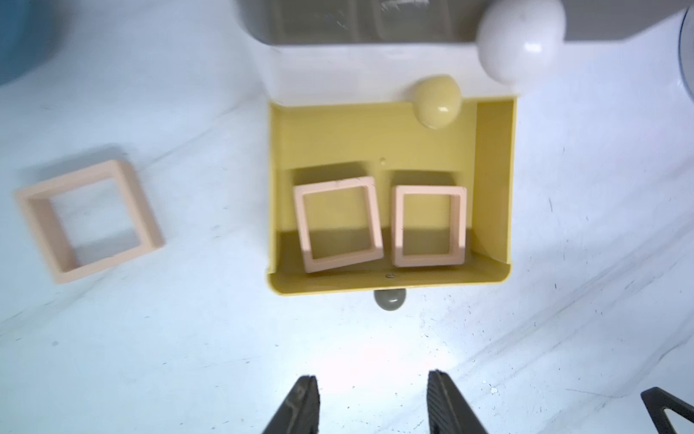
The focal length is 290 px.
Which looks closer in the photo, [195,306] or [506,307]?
[195,306]

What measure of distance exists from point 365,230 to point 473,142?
0.439ft

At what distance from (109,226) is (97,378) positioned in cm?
11.6

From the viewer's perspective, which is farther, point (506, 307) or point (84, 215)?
point (506, 307)

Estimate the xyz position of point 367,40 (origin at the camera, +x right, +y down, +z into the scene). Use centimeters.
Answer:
(0.9, -7.0, 12.2)

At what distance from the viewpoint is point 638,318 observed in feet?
1.079

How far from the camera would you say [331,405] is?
0.275 m

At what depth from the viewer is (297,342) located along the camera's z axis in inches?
10.48

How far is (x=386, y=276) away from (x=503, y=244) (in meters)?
0.101

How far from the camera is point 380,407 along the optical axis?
28.3cm

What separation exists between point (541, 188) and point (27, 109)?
0.448 meters

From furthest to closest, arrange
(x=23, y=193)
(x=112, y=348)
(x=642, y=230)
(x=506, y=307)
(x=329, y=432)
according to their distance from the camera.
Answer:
(x=642, y=230), (x=506, y=307), (x=329, y=432), (x=112, y=348), (x=23, y=193)

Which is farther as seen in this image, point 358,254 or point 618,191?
point 618,191

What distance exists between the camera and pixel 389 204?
26.9 centimetres

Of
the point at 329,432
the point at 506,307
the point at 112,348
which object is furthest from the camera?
the point at 506,307

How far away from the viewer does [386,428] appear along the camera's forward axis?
0.286 meters

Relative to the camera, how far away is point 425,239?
0.909 ft

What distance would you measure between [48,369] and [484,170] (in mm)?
390

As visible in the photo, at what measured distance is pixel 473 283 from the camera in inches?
8.67

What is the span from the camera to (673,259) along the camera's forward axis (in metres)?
0.331

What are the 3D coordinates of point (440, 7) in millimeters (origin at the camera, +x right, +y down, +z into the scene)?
(34, -70, 103)

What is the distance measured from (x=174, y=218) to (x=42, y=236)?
8.3cm

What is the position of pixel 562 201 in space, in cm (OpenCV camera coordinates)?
(23.6, -1.6, 30.1)
